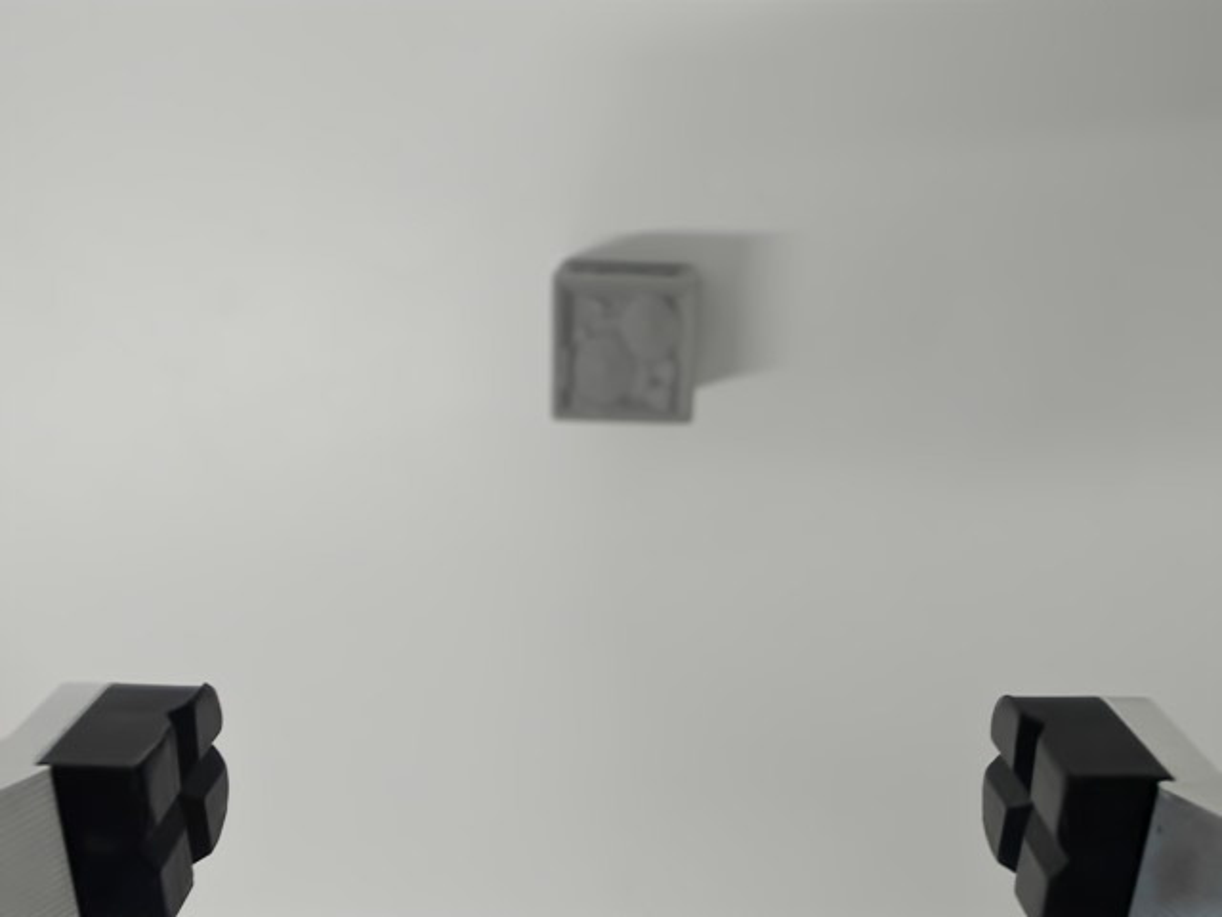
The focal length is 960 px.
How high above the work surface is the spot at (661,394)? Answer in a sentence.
Its height is 5.0 centimeters.
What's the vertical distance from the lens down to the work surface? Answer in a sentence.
It's 40.5 centimeters up.
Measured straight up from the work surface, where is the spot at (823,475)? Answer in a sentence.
It's 0.0 centimeters up.
